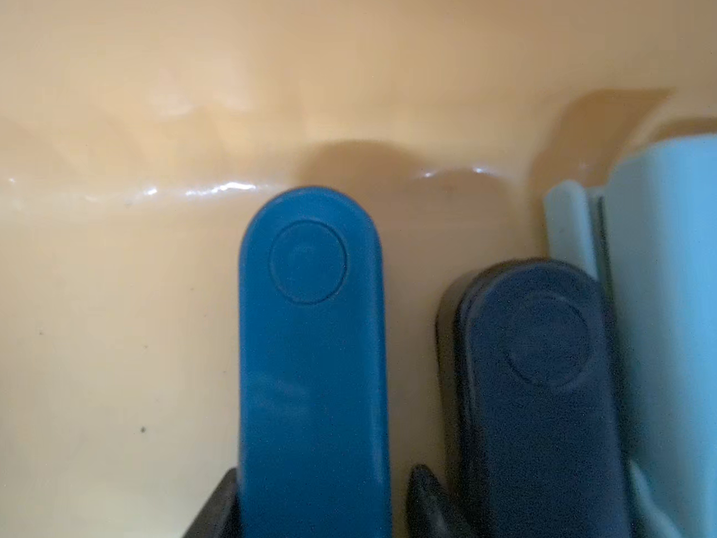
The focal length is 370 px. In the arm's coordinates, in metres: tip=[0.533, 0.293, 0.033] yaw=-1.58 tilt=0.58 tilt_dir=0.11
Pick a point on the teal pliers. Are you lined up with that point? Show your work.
Teal pliers: pixel (312, 377)
Spot straight below the gripper: (332, 489)
Error right in the image ≈ -0.002 m
Error up in the image ≈ 0.029 m
Image right, in the arm's axes = (cos(yaw), sin(yaw)) = (cos(-1.58), sin(-1.58)) = (-0.009, -1.000)
Image up, in the arm's axes = (-sin(yaw), cos(yaw)) = (1.000, -0.009)
Move = error right × image right + error up × image up = -0.002 × (-0.009, -1.000) + 0.029 × (1.000, -0.009) = (0.029, 0.002) m
Target = tip + move = (0.533, 0.293) + (0.029, 0.002) = (0.562, 0.295) m
Length of the move = √(0.029² + 0.002²) = 0.029 m
Lined up (within 0.02 m)? 0.029 ≥ 0.02, so no
